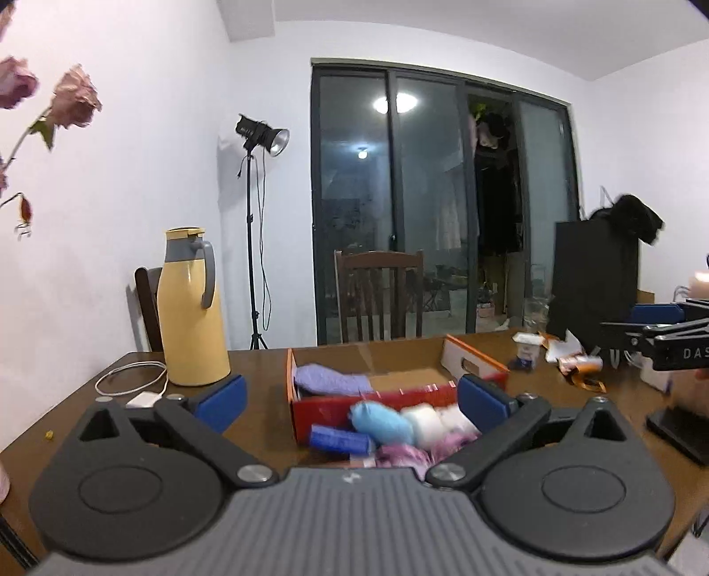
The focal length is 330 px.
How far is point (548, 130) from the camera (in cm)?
228.6
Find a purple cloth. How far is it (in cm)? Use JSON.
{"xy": [318, 379], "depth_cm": 55.4}
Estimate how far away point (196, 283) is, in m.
0.575
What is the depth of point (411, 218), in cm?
231.7
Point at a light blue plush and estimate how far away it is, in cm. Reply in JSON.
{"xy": [372, 418], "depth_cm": 36.5}
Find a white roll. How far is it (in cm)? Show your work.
Position in the image: (424, 418)
Edges: (413, 430), (440, 417)
Size in pixels = sqrt((440 - 413)^2 + (430 - 417)^2) = 30 px
Physical size: about 3.6 cm
Depth = focal length * physical size / size in pixels = 330 * 3.6 / 30 = 39.6 cm
